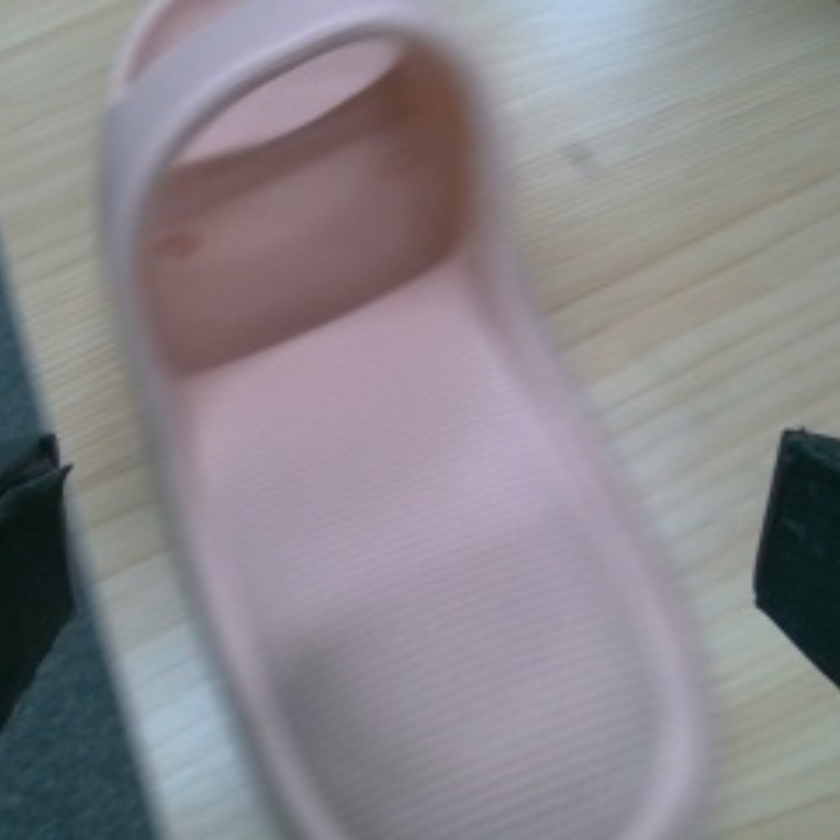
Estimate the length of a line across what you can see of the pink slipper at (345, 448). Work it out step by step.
Physical span ≈ 10.3 cm
Edges: (174, 513), (558, 369)
Span in the image = √((558 - 174)² + (513 - 369)²) = 410 px
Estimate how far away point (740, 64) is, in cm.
23.0
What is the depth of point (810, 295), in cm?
19.0
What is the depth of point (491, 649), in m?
0.164
